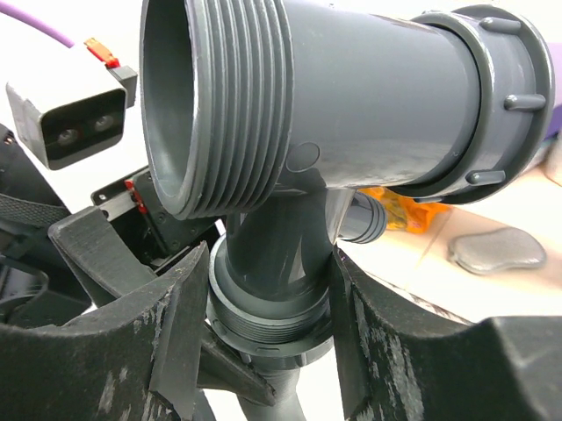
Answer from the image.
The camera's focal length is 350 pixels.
Which is farther from the spot the photo was taken from, the spot at pixel (533, 136) or the spot at pixel (460, 357)?
The spot at pixel (533, 136)

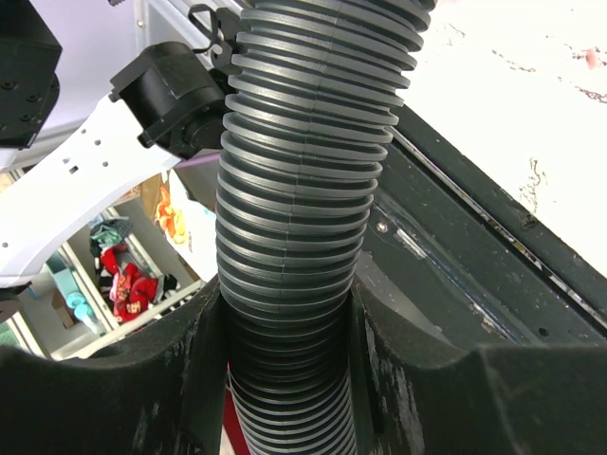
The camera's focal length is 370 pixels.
Which is farther from the spot the photo was taken from, the spot at pixel (135, 208) or the spot at pixel (489, 272)?
The spot at pixel (135, 208)

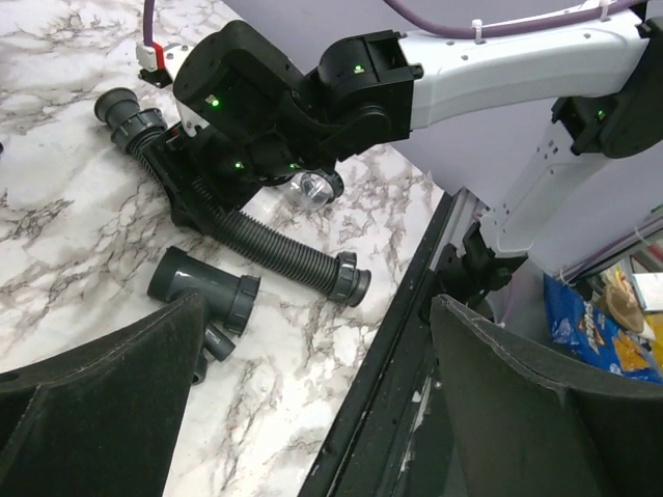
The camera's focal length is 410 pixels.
Which is farther from the spot the photo was taken from, the spot at pixel (464, 404) or the spot at pixel (607, 358)?
The spot at pixel (607, 358)

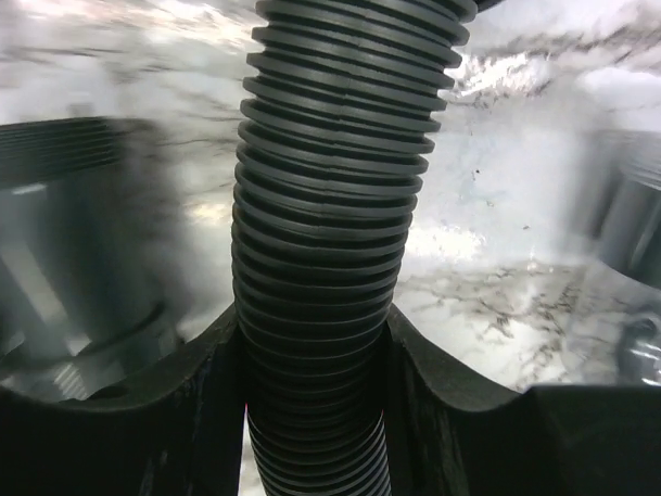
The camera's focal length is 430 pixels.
Which is farther from the spot the photo was taken from, the spot at pixel (204, 432) or the spot at pixel (77, 308)?
The spot at pixel (77, 308)

